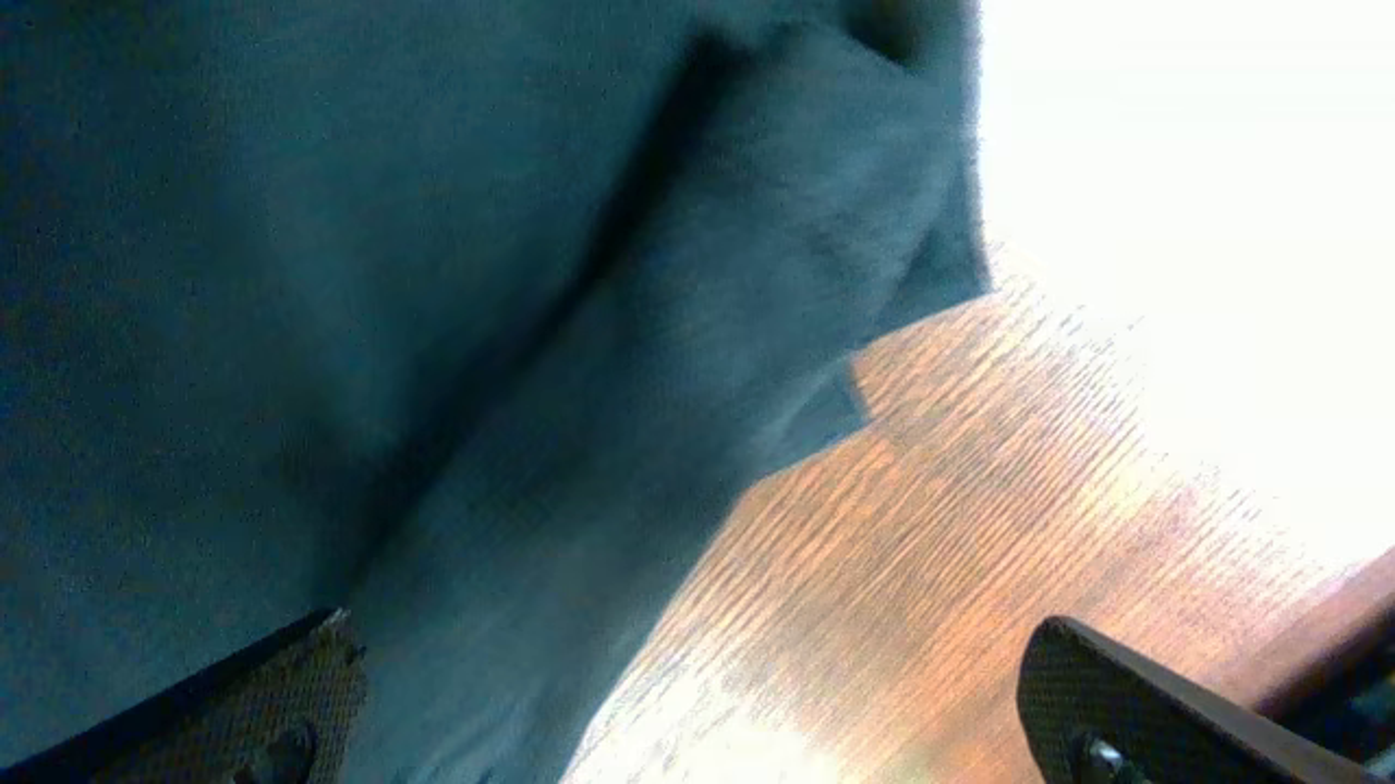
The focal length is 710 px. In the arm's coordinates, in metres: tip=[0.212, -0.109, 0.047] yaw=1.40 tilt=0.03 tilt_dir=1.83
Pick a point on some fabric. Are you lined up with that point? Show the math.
Fabric: at (463, 262)
Going straight down, the gripper lands at: (685, 483)
Gap right in the image ≈ -0.040 m
Gap up in the image ≈ 0.039 m
Image right, in the arm's axes = (cos(yaw), sin(yaw)) = (cos(1.40), sin(1.40)) = (0.170, 0.985)
Image up, in the arm's axes = (-sin(yaw), cos(yaw)) = (-0.985, 0.170)
Move = gap right * image right + gap up * image up = -0.040 * (0.170, 0.985) + 0.039 * (-0.985, 0.170) = (-0.045, -0.033) m
Goal = tip + move = (0.212, -0.109) + (-0.045, -0.033) = (0.167, -0.142) m
Length of the move = sqrt((-0.045)^2 + (-0.033)^2) = 0.056 m
Lined up (within 0.02 m)? 0.056 >= 0.02, so no
